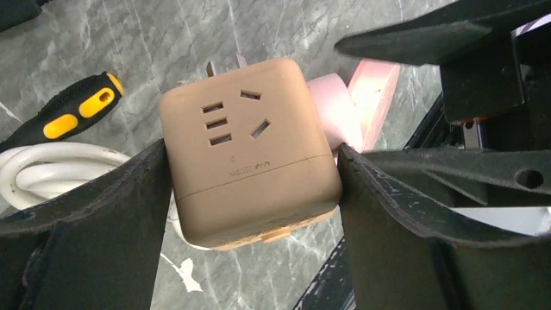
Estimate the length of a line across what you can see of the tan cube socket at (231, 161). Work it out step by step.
Real size ≈ 5.4 cm
Edges: (172, 179), (324, 134)
Apparent size = √((324 - 172)² + (179 - 134)²) = 159 px
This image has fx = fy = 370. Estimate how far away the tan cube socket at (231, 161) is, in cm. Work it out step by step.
Distance from the camera = focal length × real size / apparent size = 370 × 5.4 / 159 = 12.6 cm
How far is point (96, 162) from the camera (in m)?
0.20
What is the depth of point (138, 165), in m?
0.11
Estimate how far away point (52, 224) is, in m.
0.07
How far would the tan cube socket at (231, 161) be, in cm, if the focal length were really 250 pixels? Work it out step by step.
Distance from the camera = focal length × real size / apparent size = 250 × 5.4 / 159 = 8.5 cm
